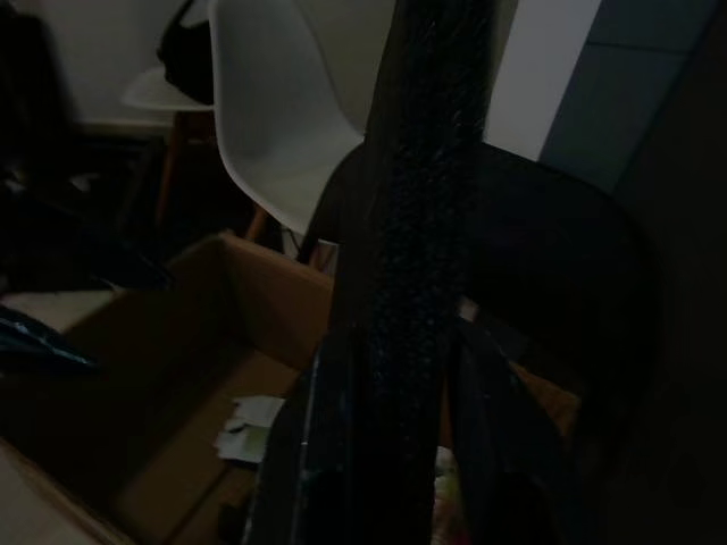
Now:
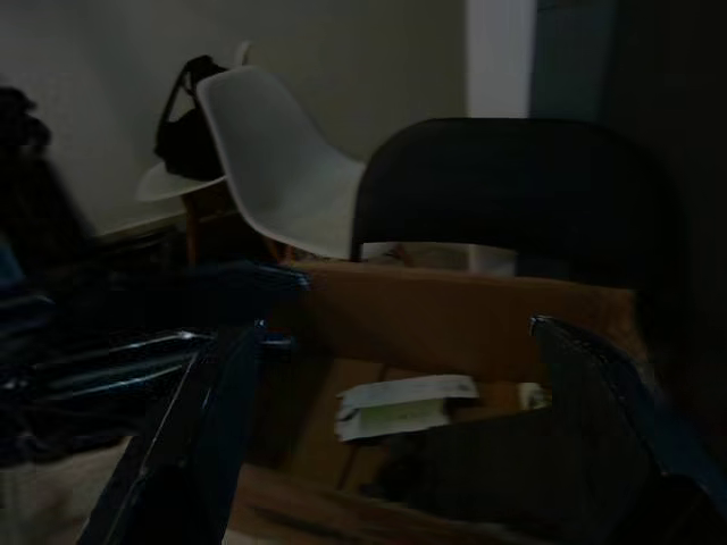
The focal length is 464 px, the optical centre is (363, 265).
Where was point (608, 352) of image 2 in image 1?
on the gripper
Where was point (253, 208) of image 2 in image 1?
[232, 152]
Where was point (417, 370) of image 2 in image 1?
hidden
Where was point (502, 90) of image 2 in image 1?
[525, 115]
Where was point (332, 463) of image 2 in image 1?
[194, 479]
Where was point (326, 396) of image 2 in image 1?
[220, 396]
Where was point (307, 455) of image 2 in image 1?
[172, 460]
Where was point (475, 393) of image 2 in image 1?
hidden
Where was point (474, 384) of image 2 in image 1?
hidden
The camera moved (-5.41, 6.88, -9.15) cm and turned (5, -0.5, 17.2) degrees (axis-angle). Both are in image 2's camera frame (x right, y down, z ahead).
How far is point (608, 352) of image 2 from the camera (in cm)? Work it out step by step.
In image 1: it moves with the camera, so can't triangulate
Depth by eye ≈ 8.6 cm
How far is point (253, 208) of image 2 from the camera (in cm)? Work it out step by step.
In image 1: (232, 152)
Lens distortion: small
Corrected for the turn = (232, 152) rotated by (-5, 0.5, -17.2) degrees = (217, 236)
Parallax in x = 217 - 253 = -36 px
Pixels from centre = 217 - 363 = -146 px
Depth = (focal length × move right - pixels from centre × move ahead) / parallax = (464 × (-5.41) - (-146) × (-9.15)) / (-36) = (-2510.24 - 1335.9) / (-36) = -3846.14 / (-36) = 106.8 cm
